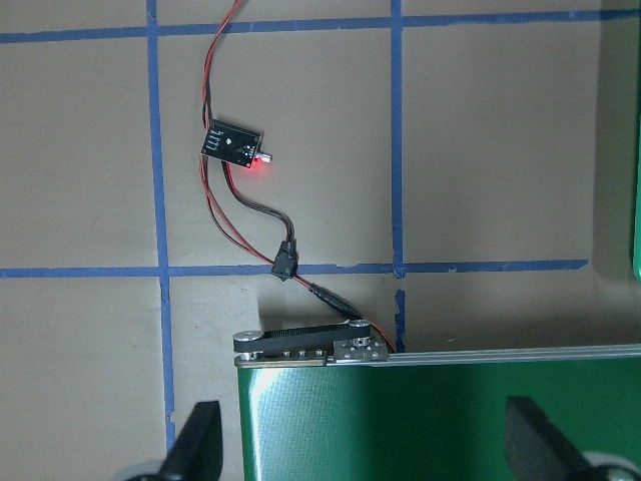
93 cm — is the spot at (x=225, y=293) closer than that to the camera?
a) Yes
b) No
a
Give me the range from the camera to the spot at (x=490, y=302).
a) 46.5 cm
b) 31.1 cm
a
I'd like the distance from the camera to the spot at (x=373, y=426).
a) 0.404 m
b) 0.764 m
a
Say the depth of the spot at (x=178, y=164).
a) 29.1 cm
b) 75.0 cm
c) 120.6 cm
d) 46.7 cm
d
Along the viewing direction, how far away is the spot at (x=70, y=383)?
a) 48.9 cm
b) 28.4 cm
a
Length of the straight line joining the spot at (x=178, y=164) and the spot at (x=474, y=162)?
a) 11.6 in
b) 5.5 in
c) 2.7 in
a
